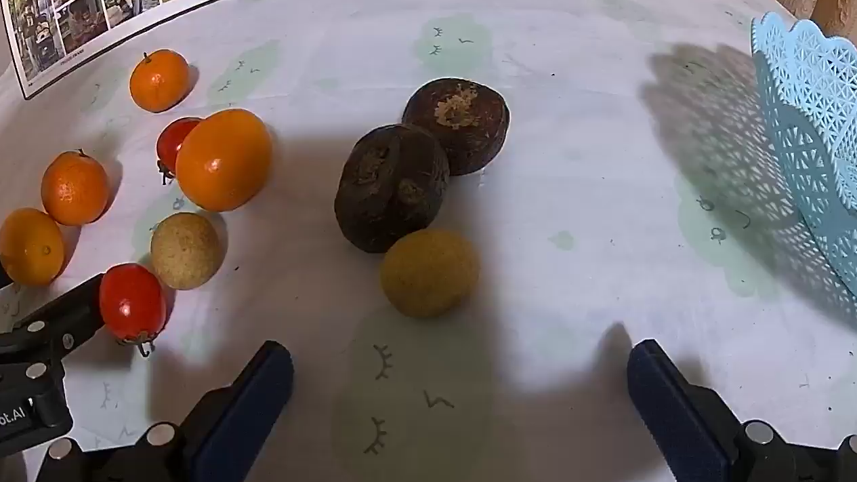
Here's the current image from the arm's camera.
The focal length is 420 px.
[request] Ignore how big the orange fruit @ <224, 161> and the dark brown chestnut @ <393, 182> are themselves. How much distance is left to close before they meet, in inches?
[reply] 1.5 in
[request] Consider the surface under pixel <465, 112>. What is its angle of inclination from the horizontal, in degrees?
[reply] 15°
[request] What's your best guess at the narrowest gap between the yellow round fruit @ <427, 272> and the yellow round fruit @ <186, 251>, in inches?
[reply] 2.4 in
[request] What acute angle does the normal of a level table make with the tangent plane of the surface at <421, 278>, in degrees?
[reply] 60°
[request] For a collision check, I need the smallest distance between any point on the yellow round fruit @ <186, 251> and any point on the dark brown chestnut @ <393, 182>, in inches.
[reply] 1.8 in
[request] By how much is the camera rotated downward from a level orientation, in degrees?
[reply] 55°
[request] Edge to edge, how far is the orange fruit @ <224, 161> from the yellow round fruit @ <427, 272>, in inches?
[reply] 2.5 in
